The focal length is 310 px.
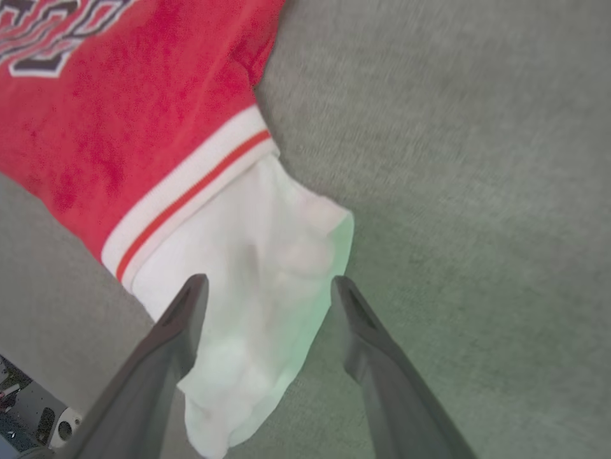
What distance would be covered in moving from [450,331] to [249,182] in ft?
0.329

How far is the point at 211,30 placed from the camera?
131 millimetres

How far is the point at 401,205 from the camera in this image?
0.132m

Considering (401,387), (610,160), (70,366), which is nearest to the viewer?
(401,387)

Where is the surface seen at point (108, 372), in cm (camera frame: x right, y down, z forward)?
(-10.8, 7.9, 16.0)

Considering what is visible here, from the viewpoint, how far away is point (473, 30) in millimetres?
128

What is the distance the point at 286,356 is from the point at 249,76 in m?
0.120

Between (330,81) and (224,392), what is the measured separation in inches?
5.43

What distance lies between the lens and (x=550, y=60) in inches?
4.95

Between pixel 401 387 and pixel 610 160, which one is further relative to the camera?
pixel 610 160

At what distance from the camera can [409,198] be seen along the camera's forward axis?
0.132 m

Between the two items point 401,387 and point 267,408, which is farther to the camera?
point 267,408

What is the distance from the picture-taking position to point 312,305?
5.13 inches

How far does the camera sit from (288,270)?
128mm

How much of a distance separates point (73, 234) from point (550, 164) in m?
0.217

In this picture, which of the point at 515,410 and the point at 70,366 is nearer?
the point at 515,410

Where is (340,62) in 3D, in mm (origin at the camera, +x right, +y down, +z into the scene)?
(14, -69, 133)

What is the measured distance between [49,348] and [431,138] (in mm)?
228

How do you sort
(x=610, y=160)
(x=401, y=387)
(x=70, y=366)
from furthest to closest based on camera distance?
(x=70, y=366) → (x=610, y=160) → (x=401, y=387)

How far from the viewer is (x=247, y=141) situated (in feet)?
0.420

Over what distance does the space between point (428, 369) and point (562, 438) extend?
0.056 metres

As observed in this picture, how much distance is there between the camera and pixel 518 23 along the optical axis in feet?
0.417

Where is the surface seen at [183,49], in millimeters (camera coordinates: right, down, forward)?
(-54, -80, 134)
